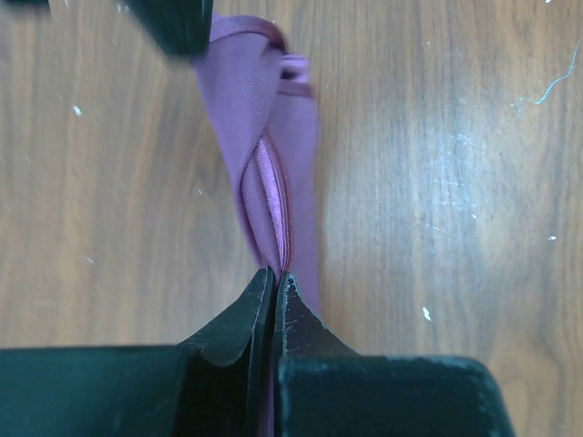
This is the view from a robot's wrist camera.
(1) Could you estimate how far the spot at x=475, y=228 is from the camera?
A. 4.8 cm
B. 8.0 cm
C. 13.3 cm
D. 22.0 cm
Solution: D. 22.0 cm
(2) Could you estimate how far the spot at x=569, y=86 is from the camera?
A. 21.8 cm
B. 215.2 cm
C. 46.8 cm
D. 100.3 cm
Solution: A. 21.8 cm
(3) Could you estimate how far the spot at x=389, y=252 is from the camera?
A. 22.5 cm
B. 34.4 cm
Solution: A. 22.5 cm
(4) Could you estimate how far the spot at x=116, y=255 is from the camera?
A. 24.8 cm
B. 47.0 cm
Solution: A. 24.8 cm
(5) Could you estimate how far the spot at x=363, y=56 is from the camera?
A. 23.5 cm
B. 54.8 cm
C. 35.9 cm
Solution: A. 23.5 cm
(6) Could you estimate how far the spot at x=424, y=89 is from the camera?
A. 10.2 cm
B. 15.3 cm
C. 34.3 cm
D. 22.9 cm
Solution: D. 22.9 cm
